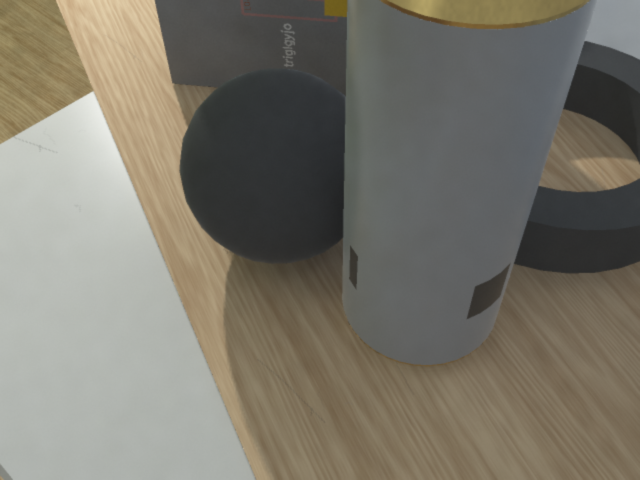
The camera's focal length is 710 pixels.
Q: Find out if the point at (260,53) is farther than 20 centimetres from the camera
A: Yes
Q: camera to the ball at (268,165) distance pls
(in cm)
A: ~21.3 centimetres
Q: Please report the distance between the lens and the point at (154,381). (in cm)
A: ~23.3 centimetres
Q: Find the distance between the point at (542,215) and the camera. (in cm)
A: ~24.3 centimetres
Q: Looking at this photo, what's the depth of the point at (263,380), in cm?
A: ~23.1 centimetres
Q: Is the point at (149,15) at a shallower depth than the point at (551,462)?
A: No
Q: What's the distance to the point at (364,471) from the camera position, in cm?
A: ~21.1 centimetres
